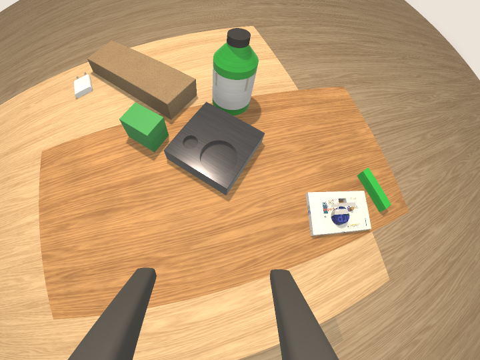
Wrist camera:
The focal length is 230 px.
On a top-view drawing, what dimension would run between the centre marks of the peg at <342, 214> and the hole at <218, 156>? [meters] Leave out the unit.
0.191

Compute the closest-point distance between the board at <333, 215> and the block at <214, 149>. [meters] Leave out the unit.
0.097

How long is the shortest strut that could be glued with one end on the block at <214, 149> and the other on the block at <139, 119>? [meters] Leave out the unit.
0.022

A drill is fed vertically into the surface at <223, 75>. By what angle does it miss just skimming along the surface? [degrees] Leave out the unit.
0

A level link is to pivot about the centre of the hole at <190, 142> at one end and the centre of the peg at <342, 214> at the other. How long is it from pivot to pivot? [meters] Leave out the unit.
0.237

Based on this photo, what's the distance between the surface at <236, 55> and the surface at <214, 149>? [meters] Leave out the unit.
0.133

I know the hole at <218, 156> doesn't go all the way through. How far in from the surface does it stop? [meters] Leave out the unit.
0.008

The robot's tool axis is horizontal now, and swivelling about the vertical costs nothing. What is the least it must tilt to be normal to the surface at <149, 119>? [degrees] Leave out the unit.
90

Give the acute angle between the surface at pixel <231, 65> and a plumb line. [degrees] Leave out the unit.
35

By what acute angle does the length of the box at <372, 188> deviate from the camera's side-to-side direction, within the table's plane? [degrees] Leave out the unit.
61

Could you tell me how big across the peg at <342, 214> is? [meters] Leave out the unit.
0.025

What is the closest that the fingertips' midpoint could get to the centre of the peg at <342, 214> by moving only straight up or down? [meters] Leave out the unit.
0.190

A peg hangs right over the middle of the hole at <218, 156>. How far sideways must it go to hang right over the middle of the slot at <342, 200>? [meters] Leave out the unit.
0.193

